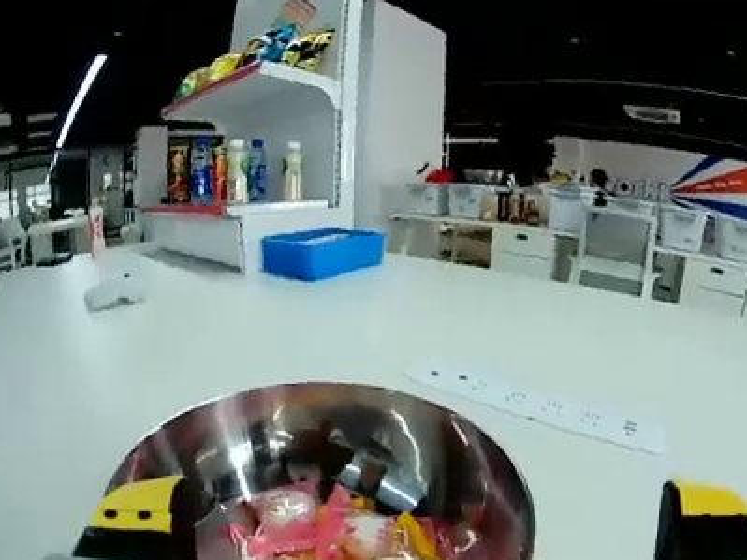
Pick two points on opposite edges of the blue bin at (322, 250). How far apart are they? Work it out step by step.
Physical size ≈ 31.4 cm
Edge pixels: (263, 260), (384, 247)
Size in pixels = √((384 − 263)² + (260 − 247)²) = 122 px
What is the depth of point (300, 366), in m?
0.461
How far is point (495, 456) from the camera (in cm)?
18.3
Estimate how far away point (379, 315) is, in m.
0.655
